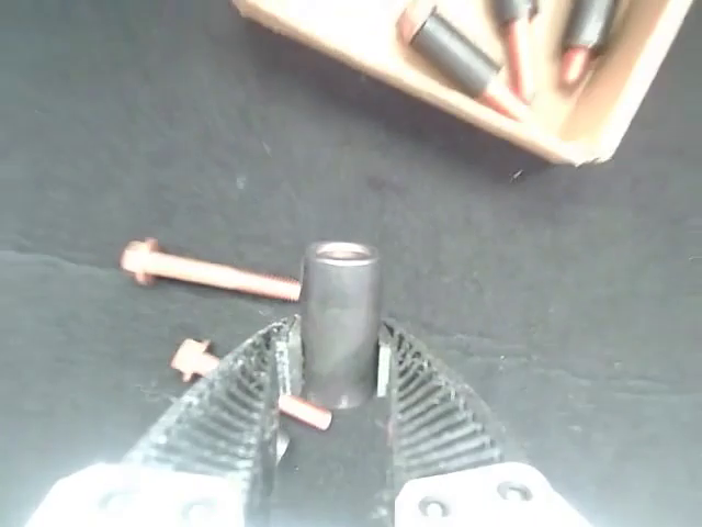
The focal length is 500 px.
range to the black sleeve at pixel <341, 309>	11.5 cm
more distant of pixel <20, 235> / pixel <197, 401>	pixel <20, 235>
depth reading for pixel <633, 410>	23.0 cm
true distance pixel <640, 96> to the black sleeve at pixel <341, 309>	13.2 cm
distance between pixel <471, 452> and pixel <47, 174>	21.7 cm
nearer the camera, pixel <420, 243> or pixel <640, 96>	pixel <640, 96>
